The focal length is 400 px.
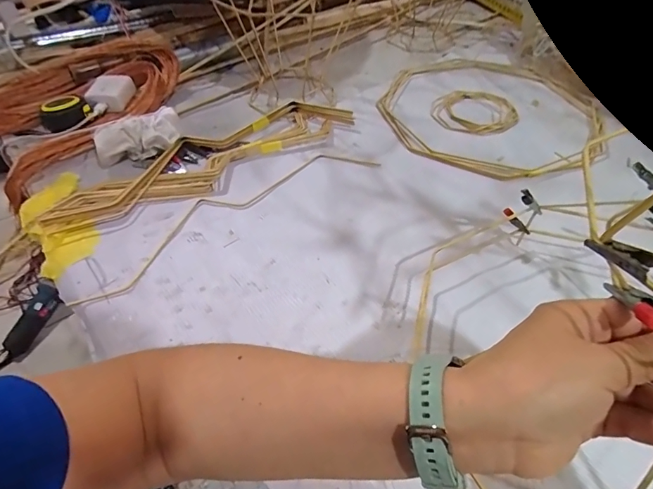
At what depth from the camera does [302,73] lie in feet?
2.33

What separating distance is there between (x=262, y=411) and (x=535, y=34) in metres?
0.80

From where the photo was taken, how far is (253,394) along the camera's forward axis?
233 millimetres

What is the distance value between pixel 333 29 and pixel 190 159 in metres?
0.48

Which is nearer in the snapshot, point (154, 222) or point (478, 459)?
point (478, 459)

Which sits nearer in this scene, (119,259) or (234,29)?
(119,259)

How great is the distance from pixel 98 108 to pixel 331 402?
1.884 ft

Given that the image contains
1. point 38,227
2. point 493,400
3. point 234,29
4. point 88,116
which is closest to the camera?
point 493,400

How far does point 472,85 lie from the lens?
712 millimetres

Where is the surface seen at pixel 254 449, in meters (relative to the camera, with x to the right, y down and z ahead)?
(-0.041, 0.117, 0.229)

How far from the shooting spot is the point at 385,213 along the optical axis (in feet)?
1.58

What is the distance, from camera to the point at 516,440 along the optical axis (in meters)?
0.18

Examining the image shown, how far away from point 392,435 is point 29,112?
65.8cm

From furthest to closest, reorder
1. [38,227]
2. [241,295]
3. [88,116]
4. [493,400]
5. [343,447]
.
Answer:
1. [88,116]
2. [38,227]
3. [241,295]
4. [343,447]
5. [493,400]

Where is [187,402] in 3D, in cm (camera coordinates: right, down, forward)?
(-8.4, 9.5, 24.1)

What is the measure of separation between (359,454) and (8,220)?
1786 millimetres

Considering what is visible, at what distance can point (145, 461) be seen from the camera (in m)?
0.24

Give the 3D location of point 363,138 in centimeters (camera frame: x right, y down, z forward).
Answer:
(5.5, -15.8, 59.9)

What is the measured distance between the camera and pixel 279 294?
403mm

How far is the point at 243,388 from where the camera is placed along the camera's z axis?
23.6cm

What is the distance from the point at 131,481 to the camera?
238 millimetres

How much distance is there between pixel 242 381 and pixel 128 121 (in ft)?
1.34

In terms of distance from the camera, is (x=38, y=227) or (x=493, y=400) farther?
(x=38, y=227)
